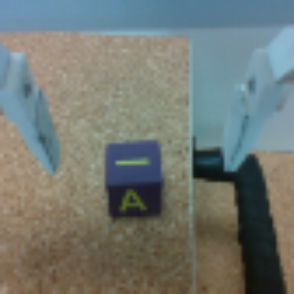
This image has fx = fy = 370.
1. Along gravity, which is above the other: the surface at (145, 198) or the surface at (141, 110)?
surface at (145, 198)
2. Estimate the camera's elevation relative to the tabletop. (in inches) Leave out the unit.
8.2
